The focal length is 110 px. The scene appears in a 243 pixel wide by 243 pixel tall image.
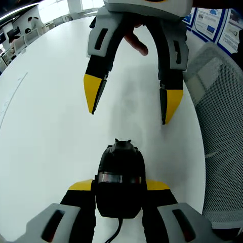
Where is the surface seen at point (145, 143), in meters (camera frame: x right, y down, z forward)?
(0.041, 0.038, 0.178)

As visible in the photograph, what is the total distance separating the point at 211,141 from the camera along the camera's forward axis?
18.2 centimetres

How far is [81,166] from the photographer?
6.23 inches

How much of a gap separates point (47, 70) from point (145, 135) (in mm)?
379

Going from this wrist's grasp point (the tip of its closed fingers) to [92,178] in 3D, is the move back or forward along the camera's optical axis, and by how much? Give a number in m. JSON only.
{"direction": "forward", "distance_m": 0.039}

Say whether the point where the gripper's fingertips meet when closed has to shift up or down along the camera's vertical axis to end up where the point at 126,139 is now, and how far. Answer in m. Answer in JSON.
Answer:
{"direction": "up", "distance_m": 0.037}

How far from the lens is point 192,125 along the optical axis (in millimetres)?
195

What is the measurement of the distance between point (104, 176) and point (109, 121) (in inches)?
4.83

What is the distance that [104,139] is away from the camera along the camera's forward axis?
0.180 m

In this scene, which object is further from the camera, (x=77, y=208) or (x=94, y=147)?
(x=94, y=147)

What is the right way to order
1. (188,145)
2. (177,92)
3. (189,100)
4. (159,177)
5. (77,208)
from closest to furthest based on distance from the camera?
(77,208) < (177,92) < (159,177) < (188,145) < (189,100)

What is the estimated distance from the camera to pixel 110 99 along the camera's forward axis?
21.7 cm

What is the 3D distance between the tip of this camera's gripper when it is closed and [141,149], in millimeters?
71

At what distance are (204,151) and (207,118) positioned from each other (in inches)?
3.17

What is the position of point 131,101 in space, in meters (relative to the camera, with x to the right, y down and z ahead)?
(0.020, -0.040, 0.215)

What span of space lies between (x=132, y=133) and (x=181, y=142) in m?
0.095

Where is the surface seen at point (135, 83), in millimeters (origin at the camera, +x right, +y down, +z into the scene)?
(32, -90, 239)

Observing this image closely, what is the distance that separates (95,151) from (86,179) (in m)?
0.050

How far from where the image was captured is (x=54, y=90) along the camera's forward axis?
0.763ft

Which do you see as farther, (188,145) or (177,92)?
(188,145)

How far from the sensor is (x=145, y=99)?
21.9 centimetres

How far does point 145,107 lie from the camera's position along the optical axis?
210 mm

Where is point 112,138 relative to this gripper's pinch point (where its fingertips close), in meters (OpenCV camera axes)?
(-0.021, -0.038, 0.070)

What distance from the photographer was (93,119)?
196 mm

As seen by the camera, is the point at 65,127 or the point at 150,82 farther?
the point at 150,82

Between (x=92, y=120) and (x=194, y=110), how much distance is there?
230 mm

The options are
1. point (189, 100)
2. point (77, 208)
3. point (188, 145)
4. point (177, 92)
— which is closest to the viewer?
point (77, 208)
